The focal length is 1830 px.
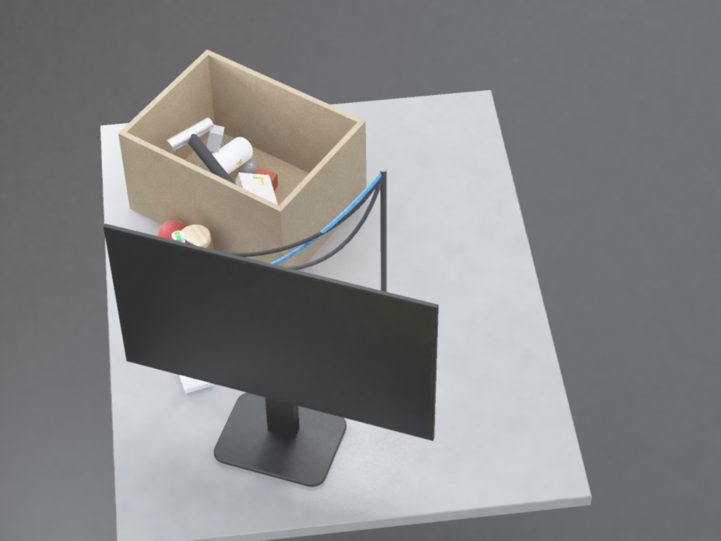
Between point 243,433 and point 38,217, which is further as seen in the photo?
point 38,217

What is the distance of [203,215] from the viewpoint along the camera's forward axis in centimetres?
369.5

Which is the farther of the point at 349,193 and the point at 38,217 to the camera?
the point at 38,217

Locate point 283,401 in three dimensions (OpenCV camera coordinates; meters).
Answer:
(-0.141, 0.240, 3.338)

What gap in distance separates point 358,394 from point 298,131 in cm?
78.5

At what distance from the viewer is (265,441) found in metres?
3.426

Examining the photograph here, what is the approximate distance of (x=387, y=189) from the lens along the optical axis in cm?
387.2

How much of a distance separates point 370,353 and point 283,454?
1.188 ft

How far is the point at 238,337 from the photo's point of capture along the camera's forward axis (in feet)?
10.623

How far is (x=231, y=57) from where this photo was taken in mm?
5346

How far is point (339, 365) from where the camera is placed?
320.2cm

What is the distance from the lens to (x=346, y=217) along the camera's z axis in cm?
333.9

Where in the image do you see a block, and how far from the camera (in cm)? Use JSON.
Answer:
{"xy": [215, 138], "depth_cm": 377.8}

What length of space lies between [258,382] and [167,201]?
0.582 m

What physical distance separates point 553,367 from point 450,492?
35.9 cm

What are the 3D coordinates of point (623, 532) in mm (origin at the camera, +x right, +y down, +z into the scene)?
(611, 607, 4240)

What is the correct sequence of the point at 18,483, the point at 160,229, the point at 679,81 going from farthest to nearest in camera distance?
the point at 679,81, the point at 18,483, the point at 160,229

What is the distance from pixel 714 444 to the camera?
14.447 ft
